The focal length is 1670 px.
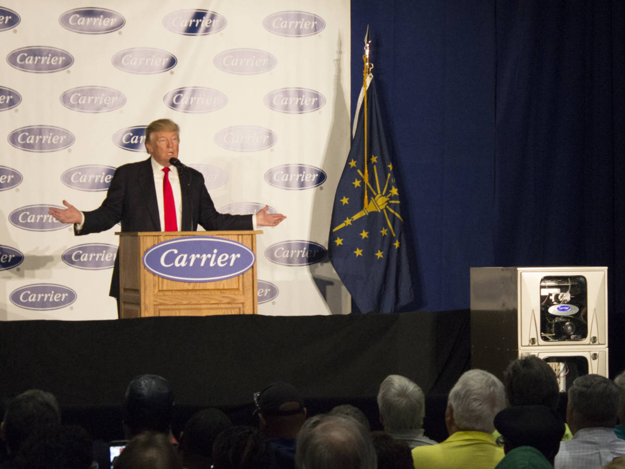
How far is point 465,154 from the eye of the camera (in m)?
15.2

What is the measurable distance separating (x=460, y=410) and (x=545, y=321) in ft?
14.1

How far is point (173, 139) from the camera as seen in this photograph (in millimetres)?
11264

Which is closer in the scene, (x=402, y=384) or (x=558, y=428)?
(x=558, y=428)

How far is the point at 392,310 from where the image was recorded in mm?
14005

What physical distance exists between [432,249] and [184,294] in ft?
18.6

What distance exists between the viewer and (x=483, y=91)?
15236 millimetres

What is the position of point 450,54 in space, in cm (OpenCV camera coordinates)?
(125, -163, 1515)

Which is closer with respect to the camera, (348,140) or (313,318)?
(313,318)

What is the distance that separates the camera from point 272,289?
14.5 metres

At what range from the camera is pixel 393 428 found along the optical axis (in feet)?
20.4

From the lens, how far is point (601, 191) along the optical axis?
1520 cm

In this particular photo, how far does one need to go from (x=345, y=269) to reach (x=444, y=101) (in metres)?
2.13

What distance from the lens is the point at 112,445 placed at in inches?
229

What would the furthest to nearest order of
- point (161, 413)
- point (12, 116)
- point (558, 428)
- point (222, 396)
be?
point (12, 116), point (222, 396), point (161, 413), point (558, 428)

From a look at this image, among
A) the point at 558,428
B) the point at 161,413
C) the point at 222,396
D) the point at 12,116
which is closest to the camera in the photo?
the point at 558,428

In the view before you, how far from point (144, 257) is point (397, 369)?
2386 mm

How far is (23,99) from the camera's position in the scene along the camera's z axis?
541 inches

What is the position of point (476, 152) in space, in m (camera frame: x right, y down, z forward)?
(1.50, -0.75, 15.22)

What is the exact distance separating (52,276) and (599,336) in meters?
5.31

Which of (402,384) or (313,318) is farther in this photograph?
(313,318)

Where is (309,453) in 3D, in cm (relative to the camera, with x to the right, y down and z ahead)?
(-1, 51, 394)

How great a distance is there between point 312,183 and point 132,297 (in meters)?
5.01
